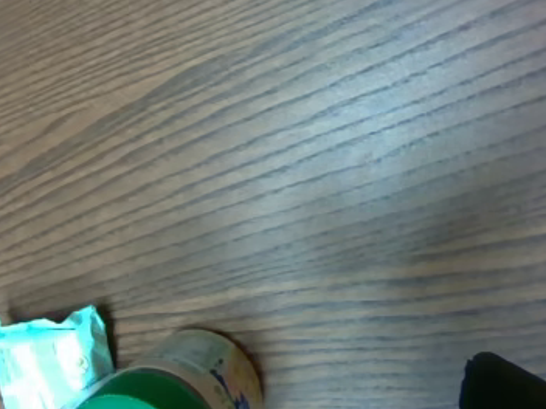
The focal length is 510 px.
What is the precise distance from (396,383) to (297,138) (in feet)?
0.414

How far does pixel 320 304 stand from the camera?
0.830ft

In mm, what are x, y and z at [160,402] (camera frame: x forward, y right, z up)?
(189, -43, -75)

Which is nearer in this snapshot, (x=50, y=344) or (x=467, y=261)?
(x=467, y=261)

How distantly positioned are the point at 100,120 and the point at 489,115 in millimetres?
197

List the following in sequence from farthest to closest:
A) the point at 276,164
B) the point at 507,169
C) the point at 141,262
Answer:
the point at 141,262
the point at 276,164
the point at 507,169

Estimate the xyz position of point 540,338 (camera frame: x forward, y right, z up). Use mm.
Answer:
(230, 115, -58)

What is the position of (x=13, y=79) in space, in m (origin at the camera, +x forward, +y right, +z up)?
(0.288, -0.157, 0.075)

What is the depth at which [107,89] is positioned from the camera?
272mm

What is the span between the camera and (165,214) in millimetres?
270

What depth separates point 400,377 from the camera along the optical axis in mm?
246

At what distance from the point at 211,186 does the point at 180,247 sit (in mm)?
38

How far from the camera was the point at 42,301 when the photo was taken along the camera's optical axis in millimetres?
295

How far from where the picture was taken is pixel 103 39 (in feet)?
0.887

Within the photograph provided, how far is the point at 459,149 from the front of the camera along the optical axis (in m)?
0.231

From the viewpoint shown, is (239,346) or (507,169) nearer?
(507,169)

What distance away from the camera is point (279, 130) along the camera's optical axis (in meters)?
0.250

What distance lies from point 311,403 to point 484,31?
19.3cm

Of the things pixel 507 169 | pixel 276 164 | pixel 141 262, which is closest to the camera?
pixel 507 169

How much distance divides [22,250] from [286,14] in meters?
0.207

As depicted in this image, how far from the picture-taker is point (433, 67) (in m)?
0.230

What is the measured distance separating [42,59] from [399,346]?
24.9 centimetres

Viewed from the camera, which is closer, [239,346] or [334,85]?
[334,85]
